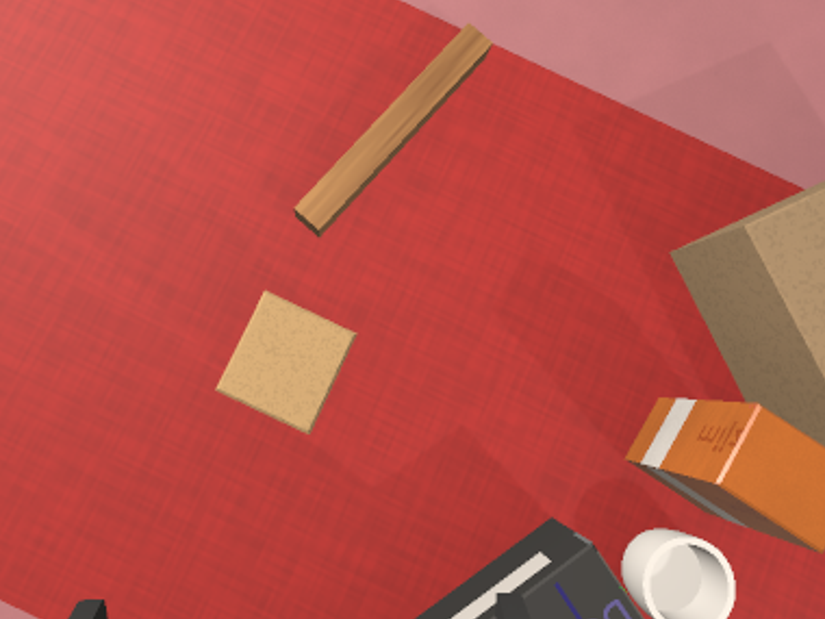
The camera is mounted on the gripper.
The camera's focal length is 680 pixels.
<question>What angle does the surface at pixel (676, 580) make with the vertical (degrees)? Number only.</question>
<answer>90</answer>
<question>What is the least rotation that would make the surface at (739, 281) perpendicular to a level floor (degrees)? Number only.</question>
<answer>0</answer>
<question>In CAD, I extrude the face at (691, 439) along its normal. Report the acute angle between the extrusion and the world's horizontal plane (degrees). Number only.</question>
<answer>0</answer>
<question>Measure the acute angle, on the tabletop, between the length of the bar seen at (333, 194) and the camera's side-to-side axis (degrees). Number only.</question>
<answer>49</answer>
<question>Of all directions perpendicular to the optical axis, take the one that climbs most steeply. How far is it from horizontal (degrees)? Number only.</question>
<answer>9</answer>
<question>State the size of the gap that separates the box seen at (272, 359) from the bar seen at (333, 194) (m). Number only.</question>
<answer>0.031</answer>
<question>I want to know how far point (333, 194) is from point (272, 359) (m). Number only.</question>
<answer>0.080</answer>
